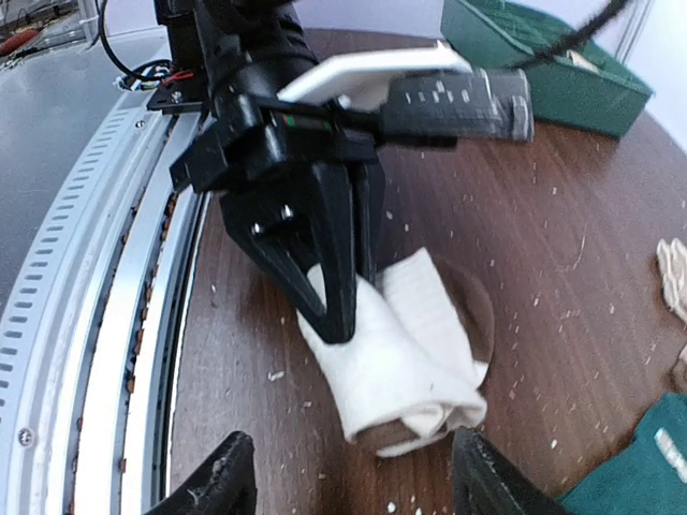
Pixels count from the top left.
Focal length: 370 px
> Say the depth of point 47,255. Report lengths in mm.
198 mm
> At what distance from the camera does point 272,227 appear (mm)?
160 mm
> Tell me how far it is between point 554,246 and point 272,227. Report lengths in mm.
210 mm
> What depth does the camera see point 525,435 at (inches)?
6 in
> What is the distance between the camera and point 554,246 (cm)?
25 cm
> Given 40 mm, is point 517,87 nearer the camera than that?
no
